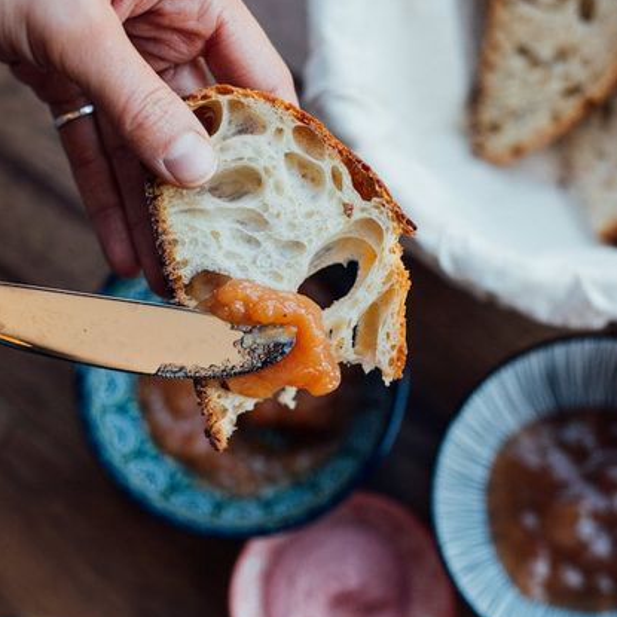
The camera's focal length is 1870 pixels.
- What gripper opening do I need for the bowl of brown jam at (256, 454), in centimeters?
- I'd say 11.8 cm.
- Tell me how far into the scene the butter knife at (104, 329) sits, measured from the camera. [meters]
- Close to 0.608 m.
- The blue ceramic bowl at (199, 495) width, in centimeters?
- 11.1 cm or so.
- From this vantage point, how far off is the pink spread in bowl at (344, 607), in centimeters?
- It's 76.0 cm away.
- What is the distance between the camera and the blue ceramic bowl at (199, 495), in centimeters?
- Somewhere near 73.6 cm.
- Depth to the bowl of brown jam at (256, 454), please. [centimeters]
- Close to 74.6 cm.
